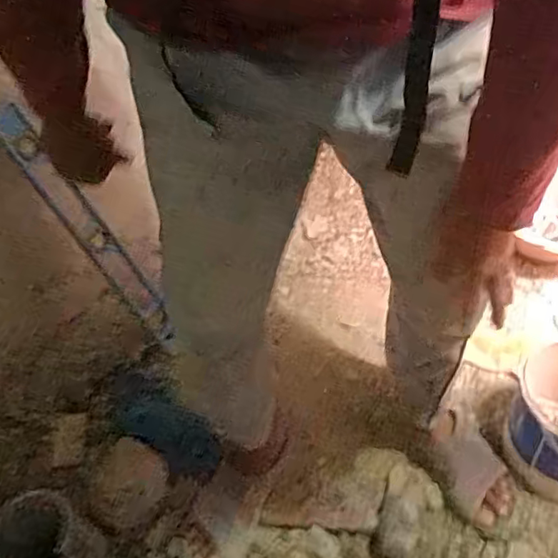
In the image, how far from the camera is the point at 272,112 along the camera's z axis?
0.526 metres

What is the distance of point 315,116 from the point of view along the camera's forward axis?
528 millimetres

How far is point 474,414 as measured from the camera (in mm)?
1116

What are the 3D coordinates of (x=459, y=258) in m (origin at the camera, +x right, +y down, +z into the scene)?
(0.188, -0.026, 0.588)

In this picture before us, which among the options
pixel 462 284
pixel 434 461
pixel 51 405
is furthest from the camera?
pixel 51 405

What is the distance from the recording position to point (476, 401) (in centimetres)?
113.8

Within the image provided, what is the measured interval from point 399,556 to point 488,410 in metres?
0.302

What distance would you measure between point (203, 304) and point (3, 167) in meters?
0.502

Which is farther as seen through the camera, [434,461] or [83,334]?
[83,334]

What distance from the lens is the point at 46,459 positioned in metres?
1.226

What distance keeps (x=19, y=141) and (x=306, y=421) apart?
2.415 feet

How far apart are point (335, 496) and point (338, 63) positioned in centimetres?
79.7

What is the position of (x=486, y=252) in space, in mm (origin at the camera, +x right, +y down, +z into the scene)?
(207, -31, 559)

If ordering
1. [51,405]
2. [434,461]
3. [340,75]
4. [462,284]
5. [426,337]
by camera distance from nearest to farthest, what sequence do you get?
[340,75] → [462,284] → [426,337] → [434,461] → [51,405]

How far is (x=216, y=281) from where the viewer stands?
2.488 feet

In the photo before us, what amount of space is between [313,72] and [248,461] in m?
0.796

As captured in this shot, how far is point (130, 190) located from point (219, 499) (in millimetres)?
704

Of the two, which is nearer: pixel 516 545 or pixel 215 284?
pixel 215 284

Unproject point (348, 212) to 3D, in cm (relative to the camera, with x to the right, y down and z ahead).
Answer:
(18.6, -18.8, 148.3)

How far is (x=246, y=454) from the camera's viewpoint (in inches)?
44.27

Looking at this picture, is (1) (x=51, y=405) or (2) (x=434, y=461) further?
(1) (x=51, y=405)

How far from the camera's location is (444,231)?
0.592 metres

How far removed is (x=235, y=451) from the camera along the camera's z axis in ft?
3.693
